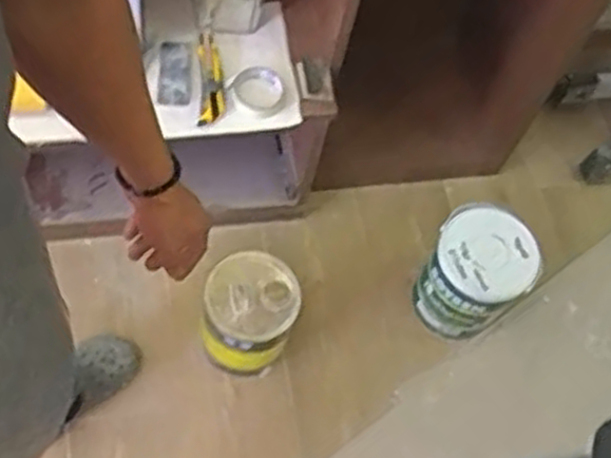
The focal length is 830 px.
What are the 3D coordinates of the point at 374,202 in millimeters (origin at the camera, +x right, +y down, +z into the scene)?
(144, -56, 1767)

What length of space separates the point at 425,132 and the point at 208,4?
629 mm

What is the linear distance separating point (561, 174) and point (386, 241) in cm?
48.7

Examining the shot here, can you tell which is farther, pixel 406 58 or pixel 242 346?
pixel 406 58

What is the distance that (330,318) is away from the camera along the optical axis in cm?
163.0

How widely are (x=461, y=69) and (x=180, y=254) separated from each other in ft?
3.46

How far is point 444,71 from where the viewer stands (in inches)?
67.88

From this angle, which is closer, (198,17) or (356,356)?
(198,17)

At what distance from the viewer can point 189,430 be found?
4.934 feet

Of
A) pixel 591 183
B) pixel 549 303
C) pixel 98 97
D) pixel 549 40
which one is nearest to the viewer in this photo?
pixel 98 97

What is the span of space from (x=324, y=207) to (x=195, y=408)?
513 millimetres

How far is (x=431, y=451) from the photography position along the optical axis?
151.2 cm

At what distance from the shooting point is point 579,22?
4.862 feet

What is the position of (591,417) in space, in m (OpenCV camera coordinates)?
(0.560, 0.370, 1.657)

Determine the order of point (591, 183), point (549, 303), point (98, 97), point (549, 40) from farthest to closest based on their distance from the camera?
1. point (591, 183)
2. point (549, 303)
3. point (549, 40)
4. point (98, 97)

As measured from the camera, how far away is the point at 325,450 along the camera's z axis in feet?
4.91

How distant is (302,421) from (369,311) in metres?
0.27

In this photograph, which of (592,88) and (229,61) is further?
(592,88)

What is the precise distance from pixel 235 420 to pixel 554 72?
866 millimetres

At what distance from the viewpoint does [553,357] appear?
170.3 centimetres

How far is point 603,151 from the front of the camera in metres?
1.78

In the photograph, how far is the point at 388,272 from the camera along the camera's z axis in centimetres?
170.3

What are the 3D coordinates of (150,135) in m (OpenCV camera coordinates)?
(-0.128, -0.077, 0.678)
